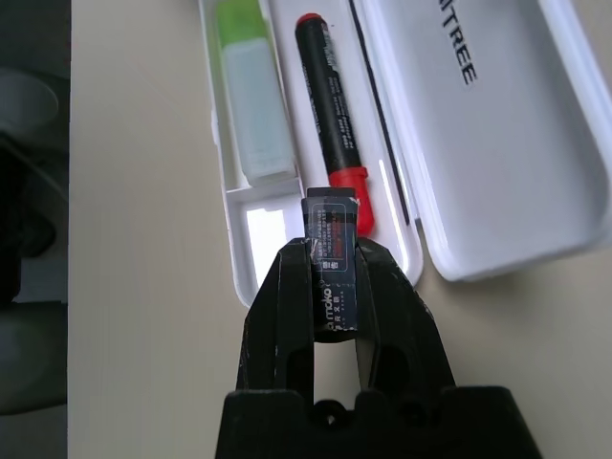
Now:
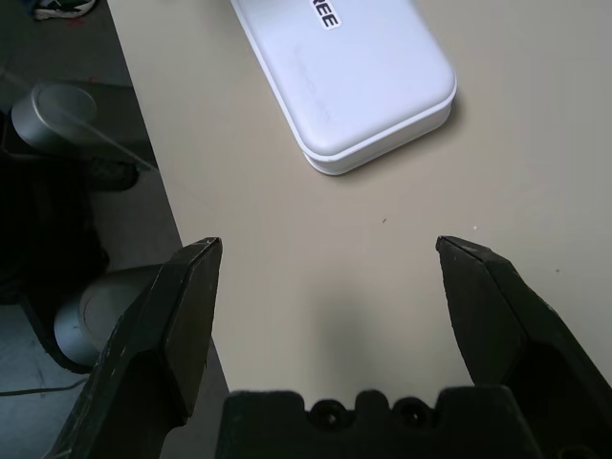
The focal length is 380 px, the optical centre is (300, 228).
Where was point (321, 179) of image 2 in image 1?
hidden
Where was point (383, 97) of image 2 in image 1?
hidden
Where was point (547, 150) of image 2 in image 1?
[512, 361]
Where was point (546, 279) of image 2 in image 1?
out of view
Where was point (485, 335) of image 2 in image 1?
on the gripper
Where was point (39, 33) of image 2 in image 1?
out of view
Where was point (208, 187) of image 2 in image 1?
[122, 289]
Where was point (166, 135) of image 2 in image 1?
[93, 208]
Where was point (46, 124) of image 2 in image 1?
out of view
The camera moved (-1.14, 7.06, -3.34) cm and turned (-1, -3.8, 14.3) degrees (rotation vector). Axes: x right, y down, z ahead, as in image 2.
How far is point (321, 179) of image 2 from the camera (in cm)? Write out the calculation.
In image 1: hidden, so can't triangulate
Depth by eye: about 21.4 cm
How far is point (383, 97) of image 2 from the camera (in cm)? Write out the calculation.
In image 1: hidden, so can't triangulate
Depth by eye: about 19.5 cm
